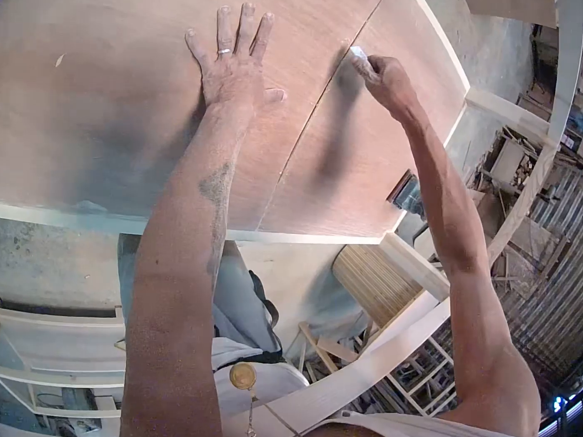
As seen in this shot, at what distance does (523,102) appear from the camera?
190.3 cm

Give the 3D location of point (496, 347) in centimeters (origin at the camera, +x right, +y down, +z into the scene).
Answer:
(18.8, 12.6, 15.9)

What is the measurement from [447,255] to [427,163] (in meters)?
0.125

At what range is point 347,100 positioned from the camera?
0.423 meters

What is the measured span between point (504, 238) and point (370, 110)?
21.17 inches

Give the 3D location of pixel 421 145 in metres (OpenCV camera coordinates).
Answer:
(0.169, -0.097, 0.296)

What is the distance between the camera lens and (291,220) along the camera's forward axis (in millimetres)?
531

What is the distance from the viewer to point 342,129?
0.464m

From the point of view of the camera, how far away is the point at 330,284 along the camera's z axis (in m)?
2.113

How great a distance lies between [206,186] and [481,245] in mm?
324

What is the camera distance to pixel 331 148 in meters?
0.478

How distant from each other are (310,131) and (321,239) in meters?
0.311

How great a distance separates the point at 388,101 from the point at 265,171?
0.744 feet

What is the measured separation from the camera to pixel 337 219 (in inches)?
24.29

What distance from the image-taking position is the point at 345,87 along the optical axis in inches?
15.84

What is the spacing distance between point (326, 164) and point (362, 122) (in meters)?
0.114

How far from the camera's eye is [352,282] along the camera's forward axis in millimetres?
1719

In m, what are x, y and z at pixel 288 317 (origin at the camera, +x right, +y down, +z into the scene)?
(-0.035, 0.811, 2.000)
